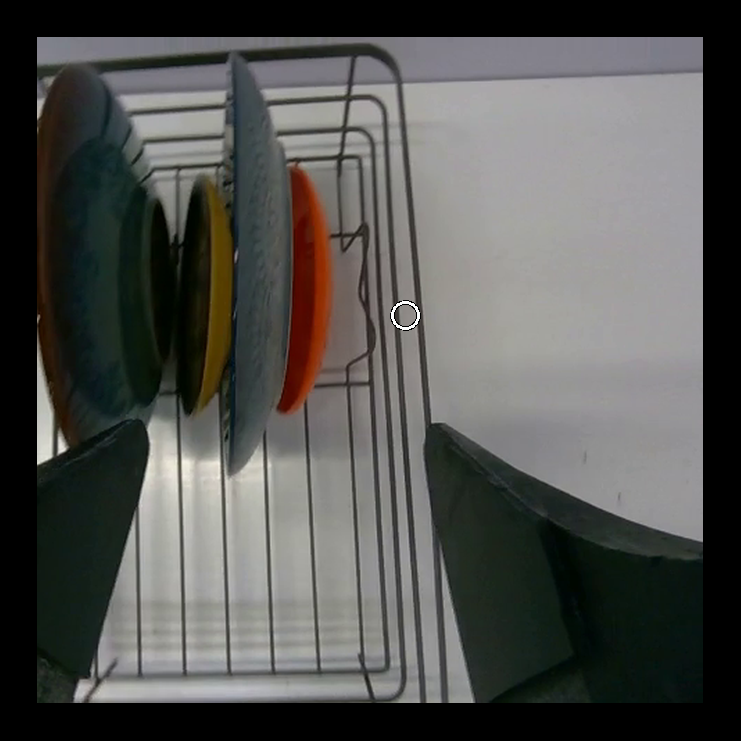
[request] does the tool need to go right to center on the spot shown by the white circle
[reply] yep
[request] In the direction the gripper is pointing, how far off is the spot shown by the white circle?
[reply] I'd say 21.0 centimetres.
